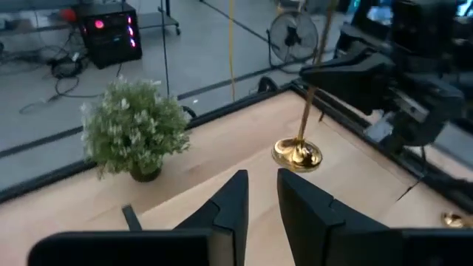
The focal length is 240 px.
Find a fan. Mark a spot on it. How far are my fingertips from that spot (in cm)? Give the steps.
Where the fingertips would meet: pixel (260, 177), depth ≈ 11.0 cm
Fan: pixel (293, 34), depth ≈ 260.7 cm
Ahead = object depth - fingertip depth = 260.7 - 11.0 = 249.7 cm
Right of the fingertips ≈ 58.5 cm
Down from the fingertips ≈ -112.7 cm
Total distance = √(ahead² + right² + down²) = √(249.7² + 58.5² + (-112.7)²) = 280.1 cm
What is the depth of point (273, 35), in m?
2.767
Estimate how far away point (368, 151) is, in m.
0.674
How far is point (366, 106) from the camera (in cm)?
24.6
